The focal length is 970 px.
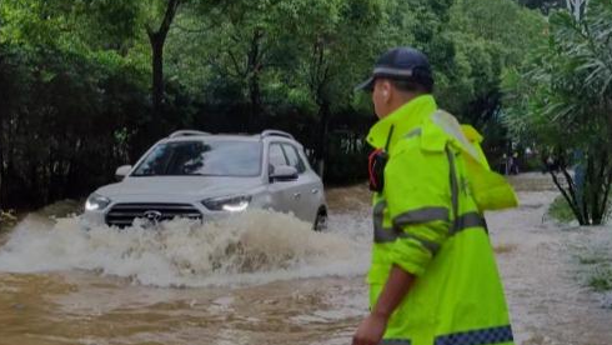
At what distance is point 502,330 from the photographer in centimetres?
325

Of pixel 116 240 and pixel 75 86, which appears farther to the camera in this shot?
pixel 75 86

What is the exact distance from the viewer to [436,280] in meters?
3.13

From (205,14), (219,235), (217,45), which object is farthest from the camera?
(217,45)

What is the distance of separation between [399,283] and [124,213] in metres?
7.74

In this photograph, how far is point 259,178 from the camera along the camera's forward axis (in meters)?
11.5

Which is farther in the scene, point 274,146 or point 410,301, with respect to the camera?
point 274,146

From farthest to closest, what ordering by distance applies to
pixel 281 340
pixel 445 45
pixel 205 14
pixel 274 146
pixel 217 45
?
pixel 445 45 → pixel 217 45 → pixel 205 14 → pixel 274 146 → pixel 281 340

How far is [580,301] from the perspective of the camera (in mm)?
9266

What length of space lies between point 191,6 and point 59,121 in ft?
12.1

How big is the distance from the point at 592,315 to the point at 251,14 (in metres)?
13.0

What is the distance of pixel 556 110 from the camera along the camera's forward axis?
28.1 ft

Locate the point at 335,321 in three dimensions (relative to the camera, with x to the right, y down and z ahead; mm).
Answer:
(251, 1279, 8337)

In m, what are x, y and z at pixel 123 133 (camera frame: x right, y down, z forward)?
(-4.12, -0.88, 21.86)

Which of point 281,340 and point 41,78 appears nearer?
point 281,340

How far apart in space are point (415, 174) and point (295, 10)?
18.3m

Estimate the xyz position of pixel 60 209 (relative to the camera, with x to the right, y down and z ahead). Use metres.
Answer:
(-4.63, 0.69, 18.30)

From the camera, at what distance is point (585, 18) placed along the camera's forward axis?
825 cm

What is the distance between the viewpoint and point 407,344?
312cm

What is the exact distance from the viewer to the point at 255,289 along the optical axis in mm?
9743

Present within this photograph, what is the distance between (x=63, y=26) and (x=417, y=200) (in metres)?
14.4

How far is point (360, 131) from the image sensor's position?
3667 cm

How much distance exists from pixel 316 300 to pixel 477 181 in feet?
20.0
